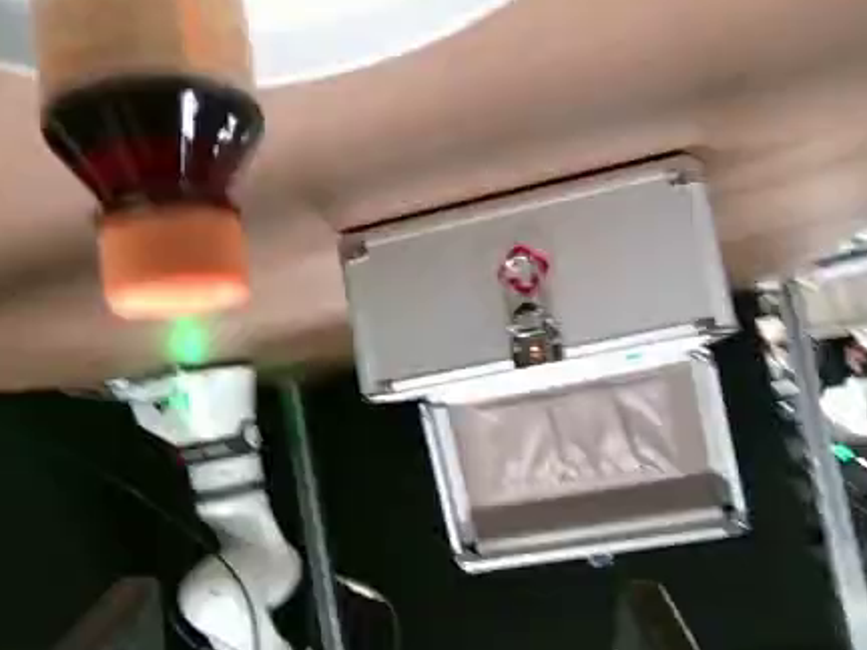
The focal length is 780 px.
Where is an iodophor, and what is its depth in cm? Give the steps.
Position in the image: (145, 71)
Opposite edges: (40, 89), (252, 67)
Size in pixels = sqrt((252 - 40)**2 + (89 - 67)**2) = 213 px
True size ~ 4.2 cm
Depth = focal length * true size / size in pixels = 780 * 4.2 / 213 = 15.4 cm
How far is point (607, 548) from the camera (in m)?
0.683
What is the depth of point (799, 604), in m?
1.612
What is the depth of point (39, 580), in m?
1.022
